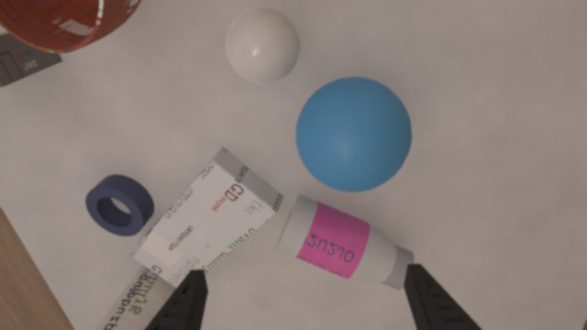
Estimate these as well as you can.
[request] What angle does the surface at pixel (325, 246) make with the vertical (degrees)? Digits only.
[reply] 63
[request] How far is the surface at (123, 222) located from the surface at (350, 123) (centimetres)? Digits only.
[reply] 24.1
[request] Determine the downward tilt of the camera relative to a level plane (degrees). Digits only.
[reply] 56
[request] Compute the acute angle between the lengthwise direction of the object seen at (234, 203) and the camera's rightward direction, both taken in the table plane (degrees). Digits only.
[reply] 50
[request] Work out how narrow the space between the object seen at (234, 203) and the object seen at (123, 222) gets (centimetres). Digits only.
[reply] 0.6
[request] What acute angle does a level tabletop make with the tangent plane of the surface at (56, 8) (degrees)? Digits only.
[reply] 79
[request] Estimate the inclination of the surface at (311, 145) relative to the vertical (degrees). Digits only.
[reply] 52
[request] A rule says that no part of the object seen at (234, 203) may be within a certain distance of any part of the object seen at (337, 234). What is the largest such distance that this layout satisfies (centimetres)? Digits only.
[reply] 0.9
